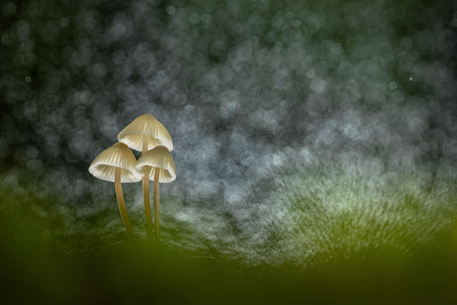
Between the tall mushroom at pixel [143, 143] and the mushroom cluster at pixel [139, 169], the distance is 1.3 cm.
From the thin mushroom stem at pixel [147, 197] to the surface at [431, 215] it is 10.1 cm.
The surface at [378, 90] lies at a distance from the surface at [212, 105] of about 8.8 cm.
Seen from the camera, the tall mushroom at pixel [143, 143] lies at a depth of 16.2 cm.
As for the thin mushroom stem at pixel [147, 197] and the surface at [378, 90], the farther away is the surface at [378, 90].
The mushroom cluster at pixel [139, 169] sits 15.4 cm from the camera.
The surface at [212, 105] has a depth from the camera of 21.2 cm.
